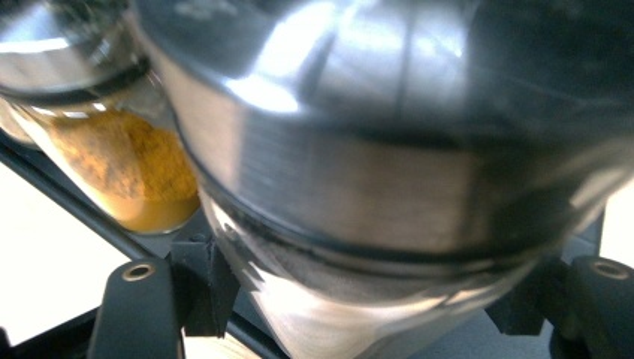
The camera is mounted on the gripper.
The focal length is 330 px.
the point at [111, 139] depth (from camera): 12.6 centimetres
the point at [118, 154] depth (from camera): 13.2 centimetres
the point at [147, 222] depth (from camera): 16.2 centimetres
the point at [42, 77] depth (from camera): 7.7 centimetres
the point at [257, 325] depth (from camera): 14.7 centimetres
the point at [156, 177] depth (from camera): 14.4 centimetres
